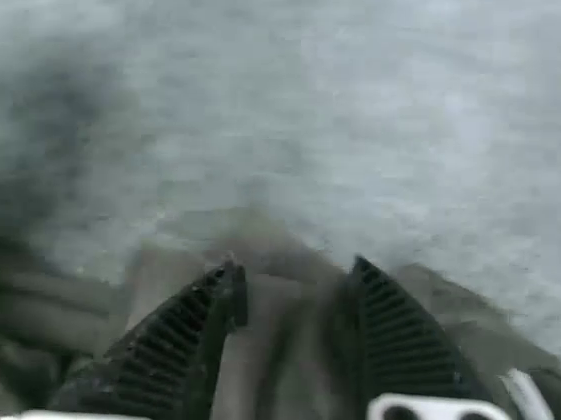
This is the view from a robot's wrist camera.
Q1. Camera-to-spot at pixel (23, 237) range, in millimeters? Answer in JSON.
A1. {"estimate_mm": 160}

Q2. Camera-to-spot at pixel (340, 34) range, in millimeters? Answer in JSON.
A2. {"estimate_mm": 148}

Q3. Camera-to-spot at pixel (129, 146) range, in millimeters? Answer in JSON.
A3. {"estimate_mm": 156}

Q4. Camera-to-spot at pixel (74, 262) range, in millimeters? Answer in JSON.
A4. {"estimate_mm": 159}

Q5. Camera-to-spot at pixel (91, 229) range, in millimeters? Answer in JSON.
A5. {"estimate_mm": 163}

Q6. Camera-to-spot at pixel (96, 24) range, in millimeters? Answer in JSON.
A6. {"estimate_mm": 145}

